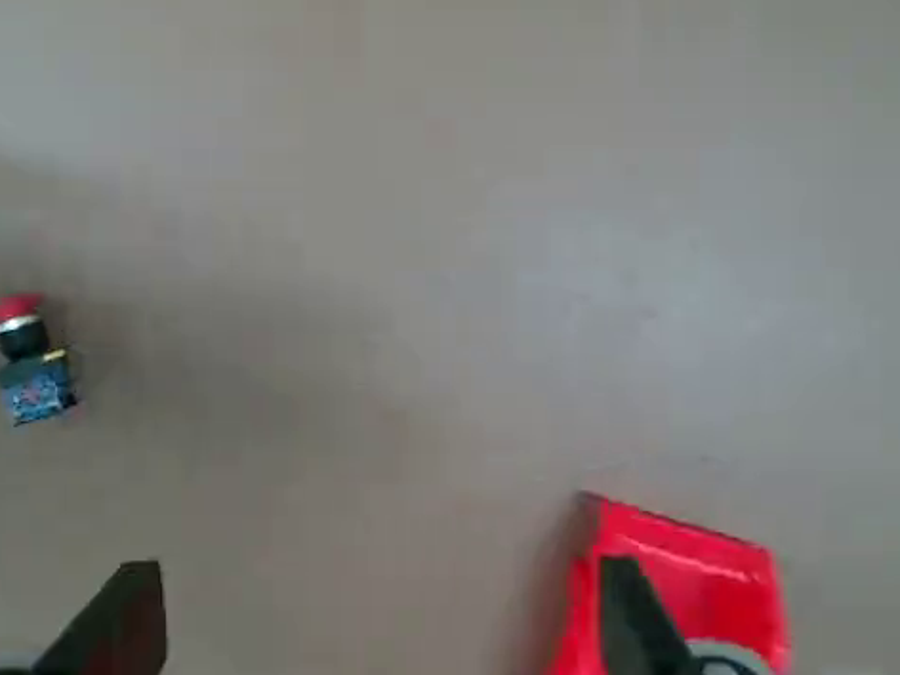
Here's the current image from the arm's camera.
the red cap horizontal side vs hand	Left.
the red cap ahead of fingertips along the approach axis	0.30 m.
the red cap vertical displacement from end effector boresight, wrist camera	0.02 m up.
